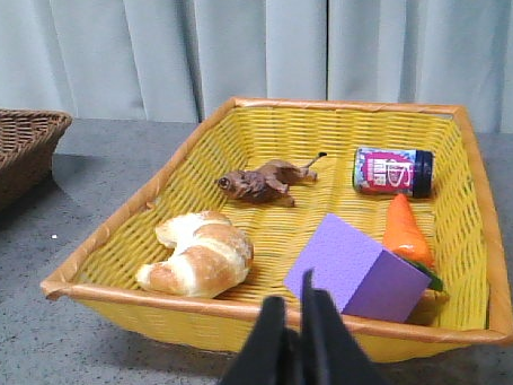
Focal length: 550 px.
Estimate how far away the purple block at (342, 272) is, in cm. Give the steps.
Physical size ≈ 8.1 cm
Opposite edges: (304, 248), (408, 314)
Size in pixels = sqrt((408 - 304)^2 + (314 - 248)^2) = 123 px
Depth = focal length * physical size / size in pixels = 550 * 8.1 / 123 = 36.2 cm
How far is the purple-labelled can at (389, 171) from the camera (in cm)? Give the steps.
Physical size ≈ 7.6 cm
Opposite edges: (355, 168), (432, 175)
Size in pixels = sqrt((432 - 355)^2 + (175 - 168)^2) = 77 px
Depth = focal length * physical size / size in pixels = 550 * 7.6 / 77 = 54.3 cm
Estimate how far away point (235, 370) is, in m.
0.084
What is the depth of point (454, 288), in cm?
39.9
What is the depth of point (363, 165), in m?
0.559
